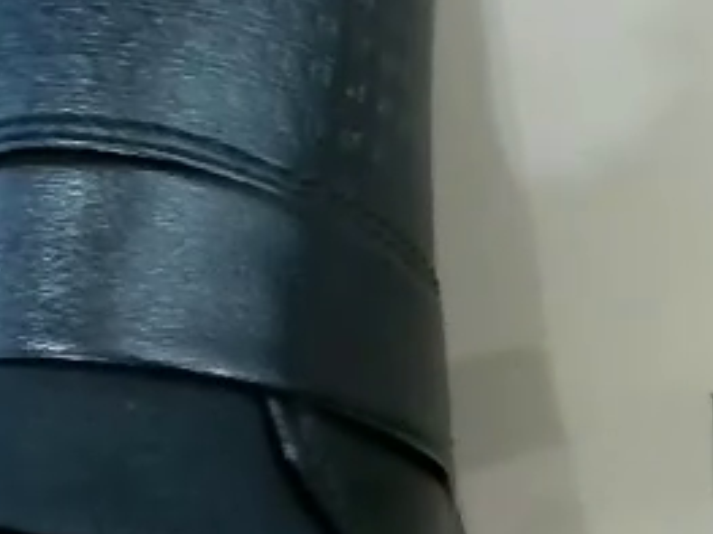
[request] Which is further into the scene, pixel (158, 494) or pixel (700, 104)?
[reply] pixel (700, 104)
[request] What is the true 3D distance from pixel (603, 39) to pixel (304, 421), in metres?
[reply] 0.091
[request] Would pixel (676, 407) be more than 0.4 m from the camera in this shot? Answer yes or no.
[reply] no
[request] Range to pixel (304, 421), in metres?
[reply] 0.109
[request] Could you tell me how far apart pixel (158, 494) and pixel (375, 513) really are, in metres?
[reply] 0.024
